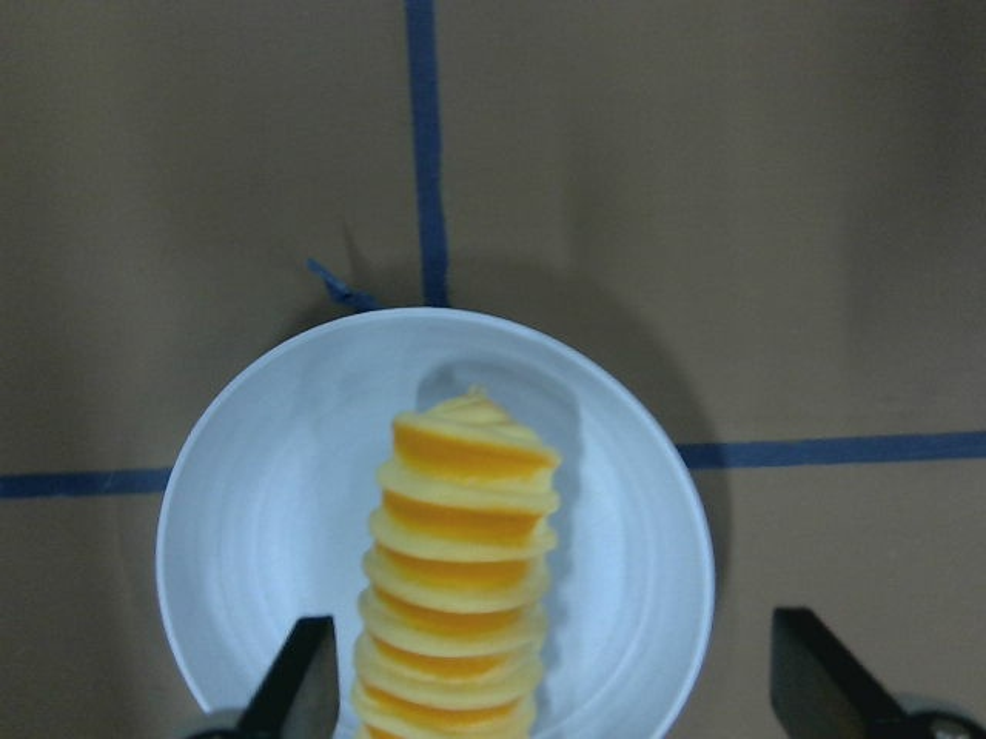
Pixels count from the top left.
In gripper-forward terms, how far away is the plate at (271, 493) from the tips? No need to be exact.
0.12 m

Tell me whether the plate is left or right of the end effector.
Left

